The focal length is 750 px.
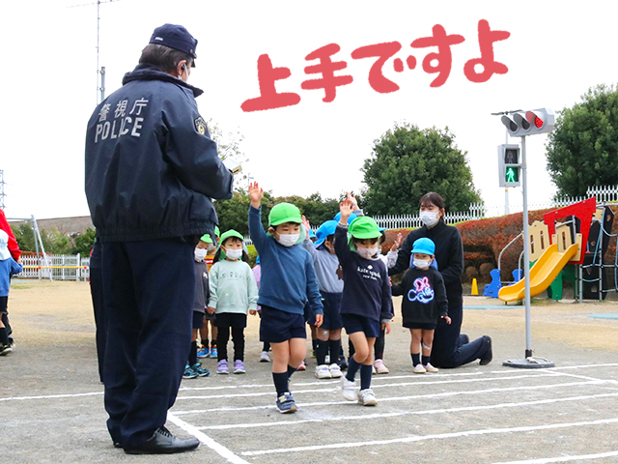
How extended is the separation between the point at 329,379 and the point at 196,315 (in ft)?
5.37

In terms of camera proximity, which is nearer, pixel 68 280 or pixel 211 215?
pixel 211 215

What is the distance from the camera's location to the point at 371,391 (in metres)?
5.85

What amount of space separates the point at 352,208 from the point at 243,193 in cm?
3877

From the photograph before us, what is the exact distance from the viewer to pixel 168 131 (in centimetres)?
391

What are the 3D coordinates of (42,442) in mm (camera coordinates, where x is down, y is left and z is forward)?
(1221, 1552, 4352)

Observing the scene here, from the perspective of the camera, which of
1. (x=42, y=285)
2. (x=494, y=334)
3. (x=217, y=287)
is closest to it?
(x=217, y=287)

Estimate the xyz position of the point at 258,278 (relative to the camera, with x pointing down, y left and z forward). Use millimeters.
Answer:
(651, 705, 10406)

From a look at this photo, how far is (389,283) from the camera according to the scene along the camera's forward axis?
6.92 metres

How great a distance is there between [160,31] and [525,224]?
5.85 m

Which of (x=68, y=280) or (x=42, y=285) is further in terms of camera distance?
(x=68, y=280)

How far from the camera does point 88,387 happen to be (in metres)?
6.80

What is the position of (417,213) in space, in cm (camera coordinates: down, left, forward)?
(-106, -609, 4200)

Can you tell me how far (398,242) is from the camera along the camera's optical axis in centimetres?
795

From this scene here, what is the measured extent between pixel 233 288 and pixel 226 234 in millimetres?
651

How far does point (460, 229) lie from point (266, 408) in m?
21.0

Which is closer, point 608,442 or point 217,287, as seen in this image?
point 608,442

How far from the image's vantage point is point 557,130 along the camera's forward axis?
133 feet

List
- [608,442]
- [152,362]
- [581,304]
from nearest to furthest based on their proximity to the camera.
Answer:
1. [152,362]
2. [608,442]
3. [581,304]

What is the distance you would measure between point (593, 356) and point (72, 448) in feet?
23.3

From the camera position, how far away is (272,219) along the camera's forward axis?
20.0 feet

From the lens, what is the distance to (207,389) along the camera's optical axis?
6.72m

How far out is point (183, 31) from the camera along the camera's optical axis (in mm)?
4191
